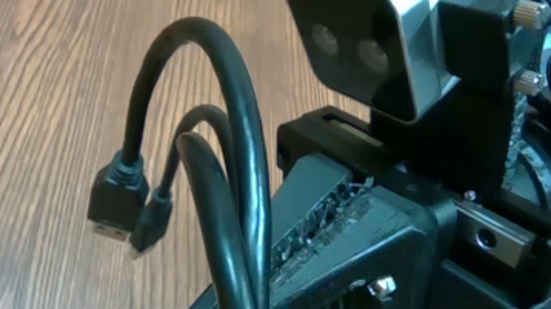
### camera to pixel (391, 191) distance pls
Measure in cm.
14.4cm

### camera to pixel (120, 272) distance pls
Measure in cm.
43.1cm

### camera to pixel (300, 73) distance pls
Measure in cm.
64.5cm

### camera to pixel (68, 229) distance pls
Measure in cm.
43.8cm

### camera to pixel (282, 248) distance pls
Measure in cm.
13.6cm

